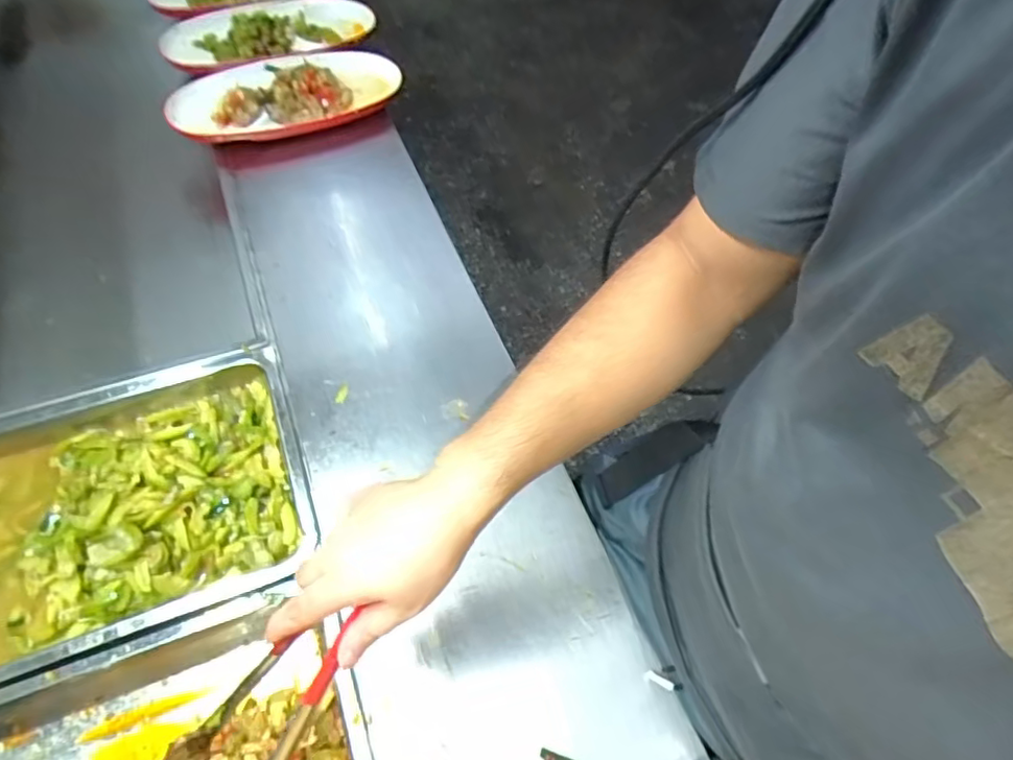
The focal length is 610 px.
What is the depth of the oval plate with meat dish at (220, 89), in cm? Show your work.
Endpoints: (163, 115), (403, 80)
Actual size ≈ 34.3 cm
Size in the image = √((403 − 163)² + (115 − 80)²) = 243 px
Distance = focal length × actual size / size in the image = 610 × 34.3 / 243 = 86.1 cm
